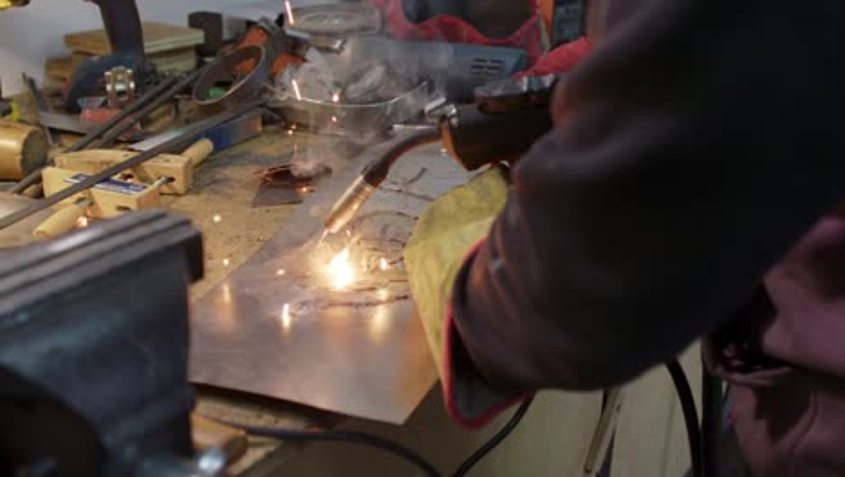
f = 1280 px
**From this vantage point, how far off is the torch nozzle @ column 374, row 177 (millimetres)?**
Around 1175 mm.

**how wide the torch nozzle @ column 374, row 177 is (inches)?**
My estimate is 0.7 in.

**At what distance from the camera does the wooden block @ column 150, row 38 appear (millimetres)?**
It's roughly 1672 mm from the lens.

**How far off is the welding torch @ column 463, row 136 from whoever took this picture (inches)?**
43.6 in from the camera.

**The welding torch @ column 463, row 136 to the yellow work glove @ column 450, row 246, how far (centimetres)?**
Best guess: 13.1 cm.

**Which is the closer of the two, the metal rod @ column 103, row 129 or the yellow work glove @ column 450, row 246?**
The yellow work glove is in front.

